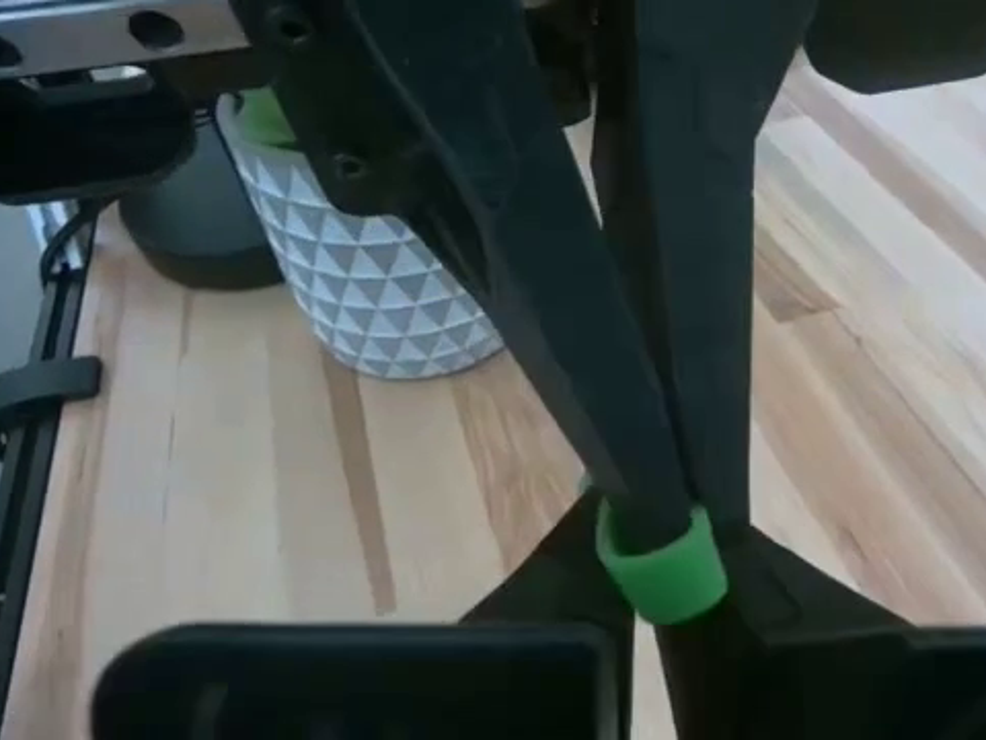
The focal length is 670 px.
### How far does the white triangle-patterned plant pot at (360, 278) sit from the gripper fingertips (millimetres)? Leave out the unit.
214

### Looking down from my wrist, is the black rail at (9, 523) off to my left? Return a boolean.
True

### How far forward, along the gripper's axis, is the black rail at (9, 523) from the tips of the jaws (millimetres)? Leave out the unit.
154

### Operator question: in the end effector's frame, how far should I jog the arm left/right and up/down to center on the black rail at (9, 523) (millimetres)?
left: 262; down: 109

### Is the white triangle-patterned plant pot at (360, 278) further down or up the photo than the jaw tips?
Up

